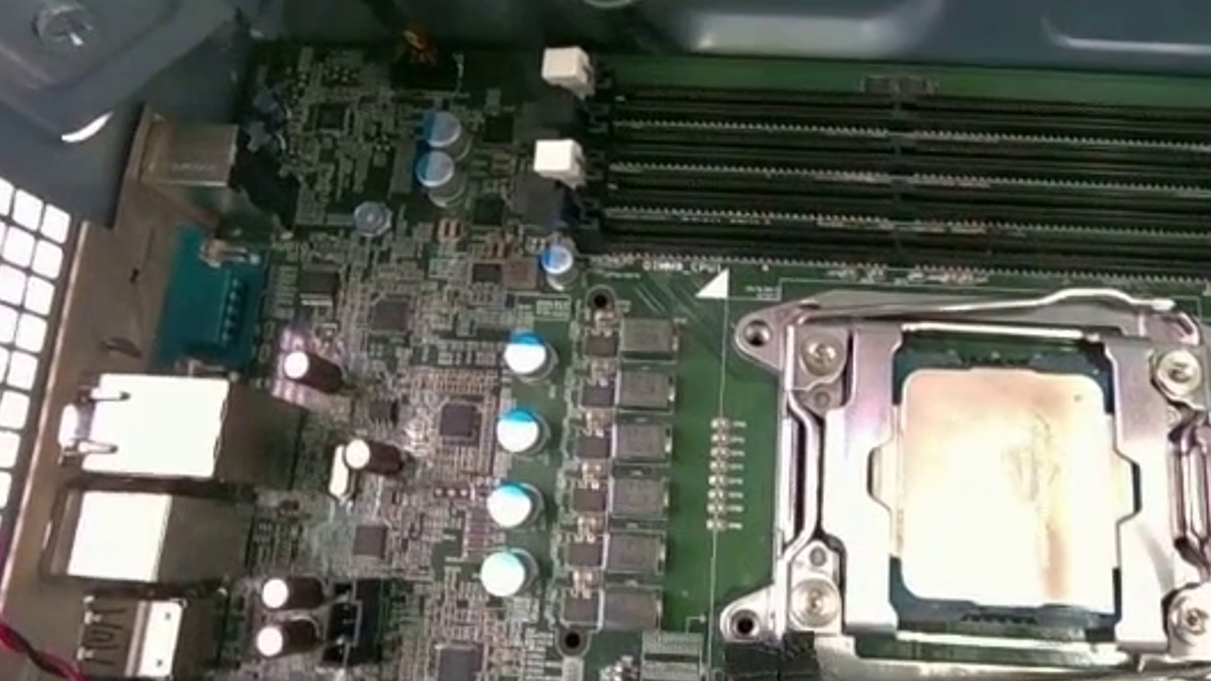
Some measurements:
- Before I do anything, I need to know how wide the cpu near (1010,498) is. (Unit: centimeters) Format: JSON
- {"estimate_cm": 4.9}
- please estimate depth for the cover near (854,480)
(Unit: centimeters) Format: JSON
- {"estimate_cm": 17.0}
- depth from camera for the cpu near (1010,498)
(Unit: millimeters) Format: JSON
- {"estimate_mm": 167}
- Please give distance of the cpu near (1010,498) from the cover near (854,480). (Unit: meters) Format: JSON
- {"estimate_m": 0.029}
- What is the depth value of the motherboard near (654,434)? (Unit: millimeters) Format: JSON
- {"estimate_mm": 173}
